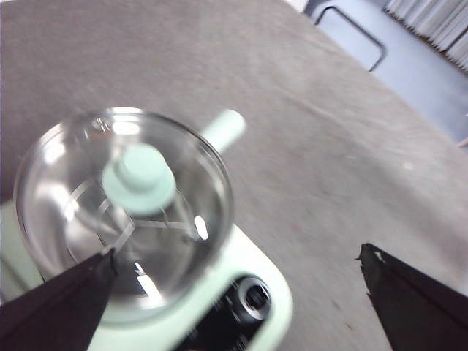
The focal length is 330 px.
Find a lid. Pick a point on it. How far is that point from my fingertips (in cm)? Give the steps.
Where the fingertips would meet: pixel (242, 255), depth ≈ 12.3 cm
Lid: pixel (111, 172), depth ≈ 22.9 cm
Ahead = object depth - fingertip depth = 22.9 - 12.3 = 10.6 cm
Right of the fingertips ≈ -8.9 cm
Down from the fingertips ≈ -3.2 cm
Distance = √(ahead² + right² + down²) = √(10.6² + (-8.9)² + (-3.2)²) = 14.2 cm
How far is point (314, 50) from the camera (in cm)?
71.5
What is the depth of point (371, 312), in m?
0.433
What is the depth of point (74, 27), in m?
0.509
